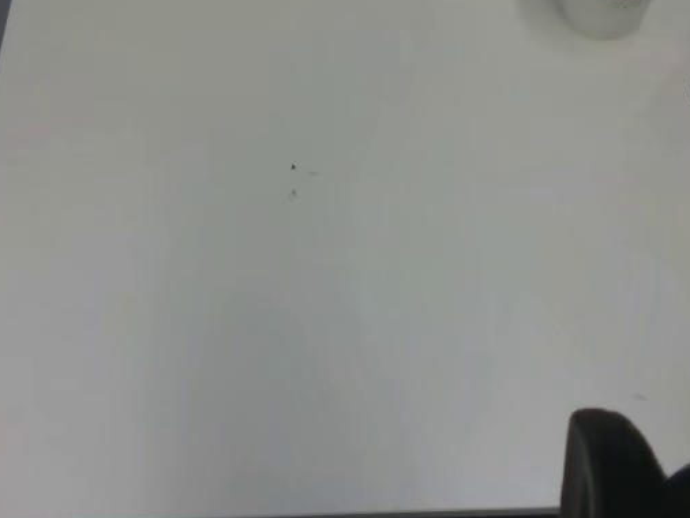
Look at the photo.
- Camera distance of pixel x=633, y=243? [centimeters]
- About 53 centimeters.
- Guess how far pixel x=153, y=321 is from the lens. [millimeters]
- It's roughly 520 millimeters from the lens.
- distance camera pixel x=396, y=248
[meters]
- Roughly 0.54 meters.
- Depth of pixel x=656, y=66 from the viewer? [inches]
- Roughly 24 inches from the viewpoint.
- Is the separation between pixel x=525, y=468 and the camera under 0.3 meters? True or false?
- False
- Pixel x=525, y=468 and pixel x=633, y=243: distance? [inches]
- Approximately 7 inches.
